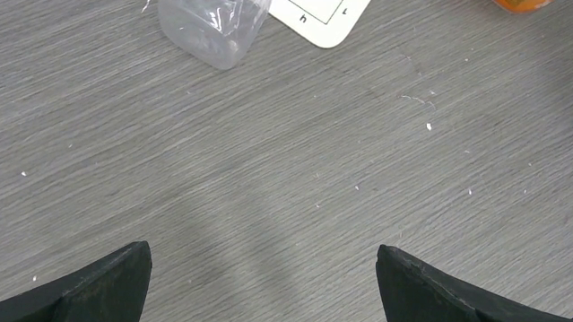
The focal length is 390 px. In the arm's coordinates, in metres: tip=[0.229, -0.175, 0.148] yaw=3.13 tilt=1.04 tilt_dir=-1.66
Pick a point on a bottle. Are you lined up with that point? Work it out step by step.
Bottle: at (212, 18)
Where the gripper would land, going straight down: (239, 258)
Gap right in the image ≈ -0.024 m
Gap up in the image ≈ 0.145 m
Image right, in the arm's axes = (cos(yaw), sin(yaw)) = (cos(3.13), sin(3.13)) = (-1.000, 0.012)
Image up, in the arm's axes = (-sin(yaw), cos(yaw)) = (-0.012, -1.000)
Move = gap right × image right + gap up × image up = -0.024 × (-1.000, 0.012) + 0.145 × (-0.012, -1.000) = (0.022, -0.145) m
Goal = tip + move = (0.229, -0.175) + (0.022, -0.145) = (0.251, -0.320) m
Distance to move = √(0.022² + (-0.145)²) = 0.147 m
Lined up (within 0.02 m)? 0.147 ≥ 0.02, so no
